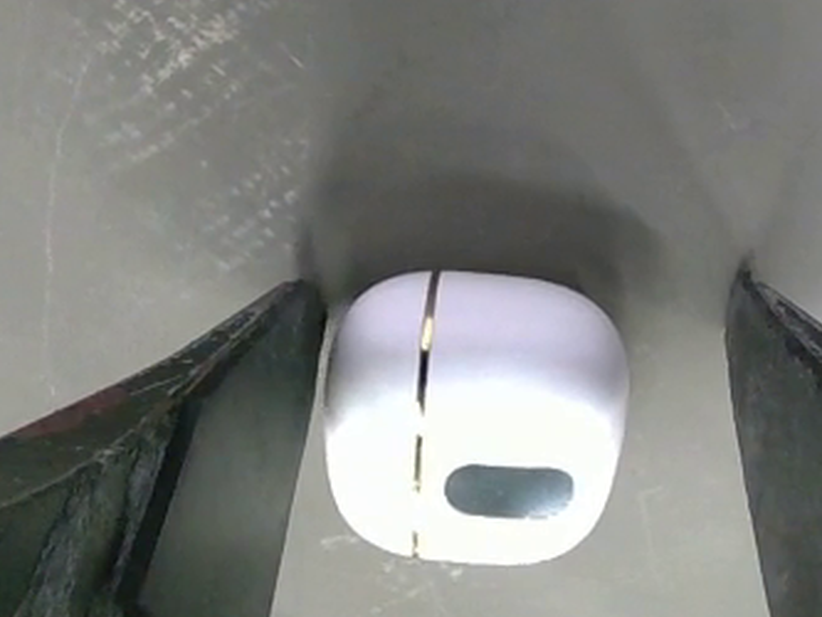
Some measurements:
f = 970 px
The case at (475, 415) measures 0.044 m across.
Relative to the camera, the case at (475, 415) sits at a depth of 0.132 m.
